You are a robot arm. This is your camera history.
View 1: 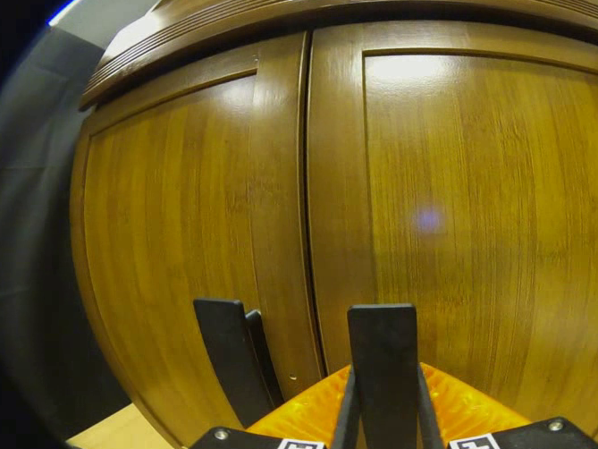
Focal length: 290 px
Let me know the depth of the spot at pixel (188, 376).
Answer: Around 8.6 in
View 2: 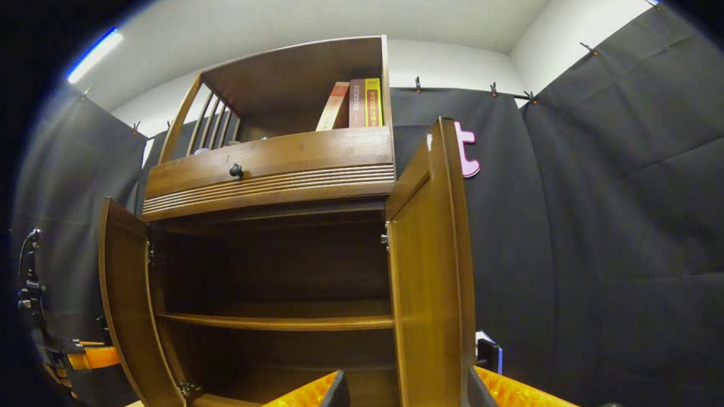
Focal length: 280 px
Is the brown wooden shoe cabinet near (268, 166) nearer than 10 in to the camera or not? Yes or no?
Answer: No
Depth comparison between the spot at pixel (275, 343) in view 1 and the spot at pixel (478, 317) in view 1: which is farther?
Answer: The spot at pixel (275, 343) in view 1
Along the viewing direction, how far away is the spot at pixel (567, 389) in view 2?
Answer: Around 21.3 in
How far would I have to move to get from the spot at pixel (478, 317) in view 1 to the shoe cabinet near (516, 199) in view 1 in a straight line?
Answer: Around 3.4 in
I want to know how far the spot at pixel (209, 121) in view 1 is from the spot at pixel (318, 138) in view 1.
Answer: Around 3.5 in
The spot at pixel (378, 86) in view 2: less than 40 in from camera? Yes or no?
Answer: Yes
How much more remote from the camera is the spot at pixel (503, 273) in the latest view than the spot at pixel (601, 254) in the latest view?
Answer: Around 10.5 in
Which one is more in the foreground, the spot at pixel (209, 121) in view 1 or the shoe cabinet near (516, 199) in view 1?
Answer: The shoe cabinet near (516, 199) in view 1
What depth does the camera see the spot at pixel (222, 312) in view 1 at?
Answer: Around 6.0 in
